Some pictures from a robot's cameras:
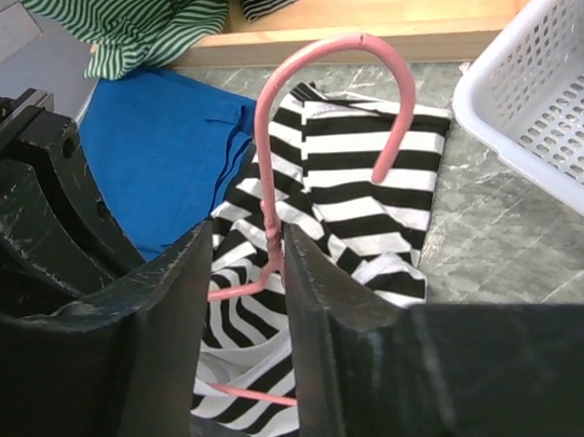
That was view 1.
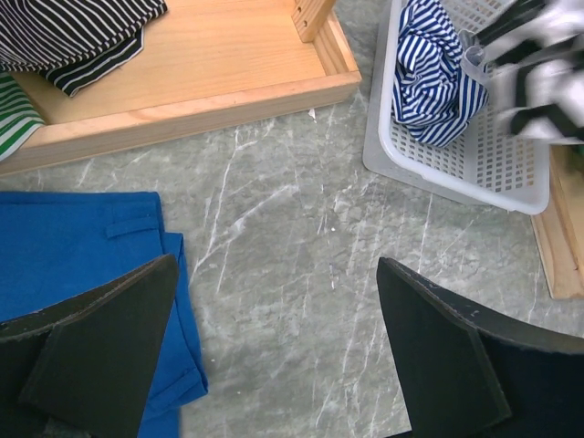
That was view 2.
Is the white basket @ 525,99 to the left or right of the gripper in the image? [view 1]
Right.
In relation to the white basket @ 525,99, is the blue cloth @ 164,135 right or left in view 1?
Left.
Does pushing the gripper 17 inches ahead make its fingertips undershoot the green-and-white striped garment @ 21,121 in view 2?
No.
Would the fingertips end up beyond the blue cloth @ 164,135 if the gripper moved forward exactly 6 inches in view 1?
No.
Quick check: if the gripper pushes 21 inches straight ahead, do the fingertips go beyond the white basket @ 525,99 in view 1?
Yes.
